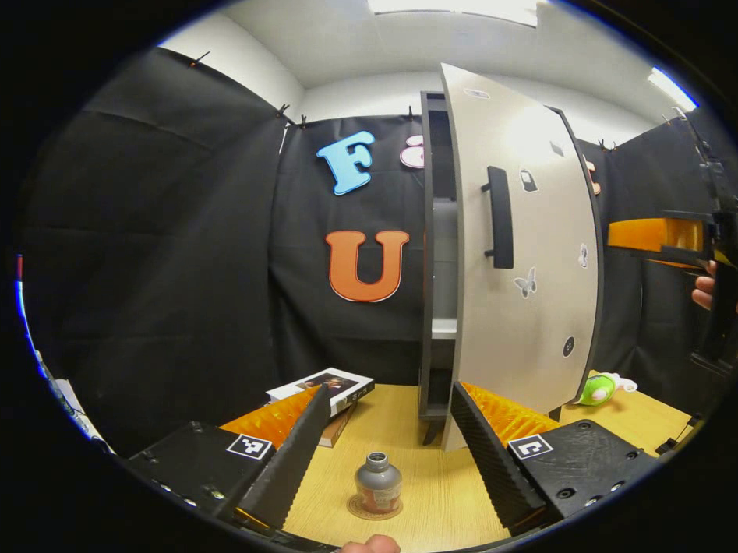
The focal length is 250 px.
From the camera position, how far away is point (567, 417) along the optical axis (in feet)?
1.32

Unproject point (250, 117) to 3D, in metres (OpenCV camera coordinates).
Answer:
(-0.545, -0.774, 0.785)

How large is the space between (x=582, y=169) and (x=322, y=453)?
0.91m

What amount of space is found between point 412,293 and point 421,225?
0.952 ft

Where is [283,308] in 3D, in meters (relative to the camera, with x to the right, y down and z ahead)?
(-0.344, 0.141, 0.947)

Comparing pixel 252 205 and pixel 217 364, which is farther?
pixel 252 205

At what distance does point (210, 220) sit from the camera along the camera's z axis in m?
0.73

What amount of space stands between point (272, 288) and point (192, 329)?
1.226ft

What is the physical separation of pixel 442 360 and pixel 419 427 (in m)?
0.29

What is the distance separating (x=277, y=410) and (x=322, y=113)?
5.047ft

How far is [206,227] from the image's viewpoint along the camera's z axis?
71.7 centimetres

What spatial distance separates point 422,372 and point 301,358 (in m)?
0.65

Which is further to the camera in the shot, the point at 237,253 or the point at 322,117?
the point at 322,117

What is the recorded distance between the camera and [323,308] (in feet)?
2.99

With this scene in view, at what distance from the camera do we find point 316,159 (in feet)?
3.30

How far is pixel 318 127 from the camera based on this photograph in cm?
101.6

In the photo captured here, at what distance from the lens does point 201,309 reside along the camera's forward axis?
0.70 m

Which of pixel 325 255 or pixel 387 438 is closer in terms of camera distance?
pixel 387 438

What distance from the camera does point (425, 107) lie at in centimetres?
43.6

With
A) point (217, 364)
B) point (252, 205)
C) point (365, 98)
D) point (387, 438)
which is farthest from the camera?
point (365, 98)

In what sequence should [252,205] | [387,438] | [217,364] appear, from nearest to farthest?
[387,438]
[217,364]
[252,205]

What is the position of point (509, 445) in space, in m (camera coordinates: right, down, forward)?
(0.048, 0.070, 0.059)

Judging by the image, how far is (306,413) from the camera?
0.342ft
